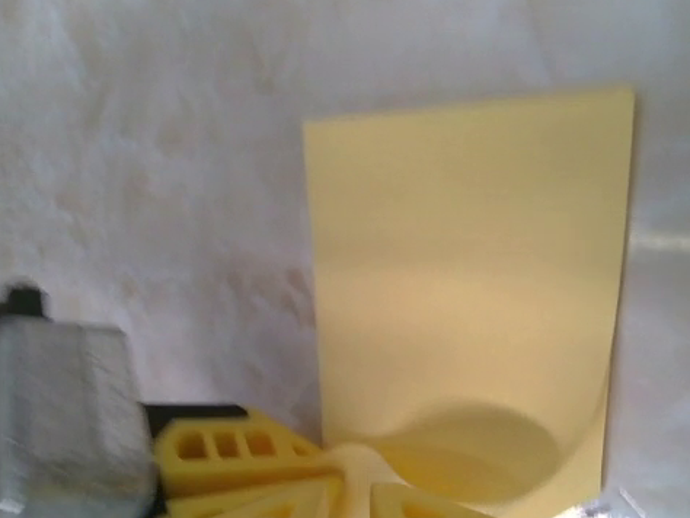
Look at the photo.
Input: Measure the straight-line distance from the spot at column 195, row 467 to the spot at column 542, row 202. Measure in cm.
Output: 11.7 cm
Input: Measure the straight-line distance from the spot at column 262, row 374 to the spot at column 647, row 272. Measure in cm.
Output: 14.3 cm
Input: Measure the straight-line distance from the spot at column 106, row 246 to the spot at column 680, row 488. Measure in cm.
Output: 27.6 cm
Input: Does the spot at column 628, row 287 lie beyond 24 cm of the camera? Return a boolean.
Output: False
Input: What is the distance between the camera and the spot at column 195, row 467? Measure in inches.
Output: 6.2 in
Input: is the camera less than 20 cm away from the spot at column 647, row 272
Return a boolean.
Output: True
